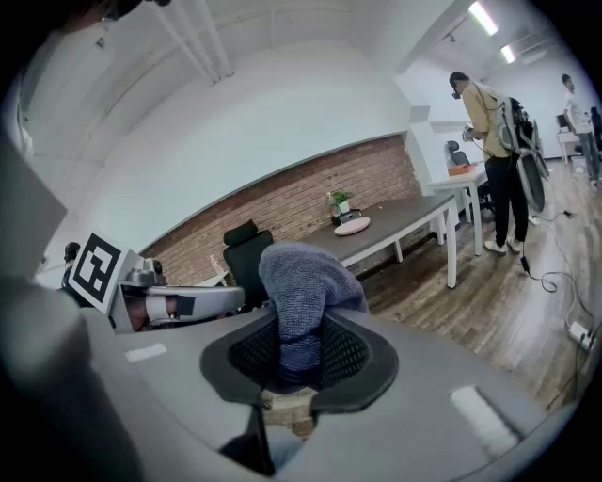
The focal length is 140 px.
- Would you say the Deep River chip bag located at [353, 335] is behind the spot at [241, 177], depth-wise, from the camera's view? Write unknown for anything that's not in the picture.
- unknown
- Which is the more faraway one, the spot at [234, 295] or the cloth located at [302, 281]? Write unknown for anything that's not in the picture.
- The spot at [234, 295] is more distant.
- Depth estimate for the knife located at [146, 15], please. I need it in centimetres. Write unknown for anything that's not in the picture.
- unknown
